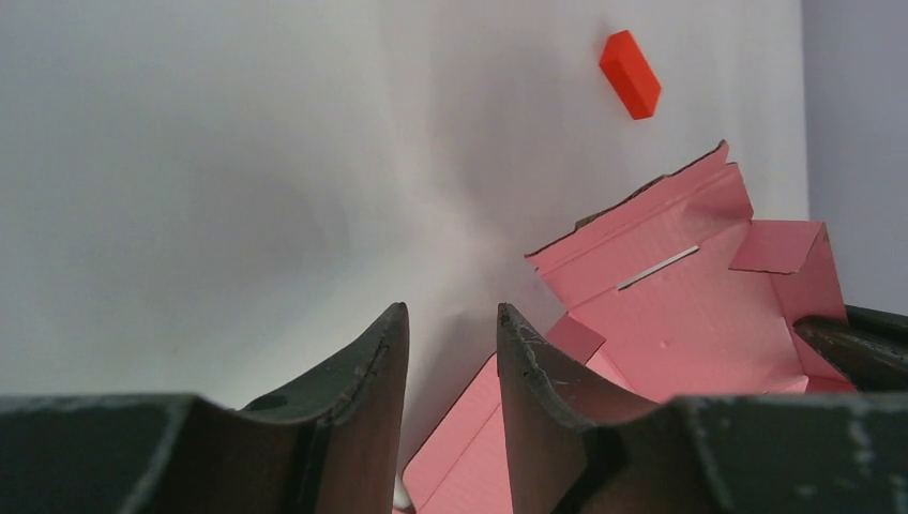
Prompt: Pushing it toward the image centre, which direction does the paper box at pixel (685, 283) go: right or left?
Response: Left

Prompt: If the paper box at pixel (685, 283) were pushed sideways toward the image's nearest edge, would it go left or right?
Response: Right

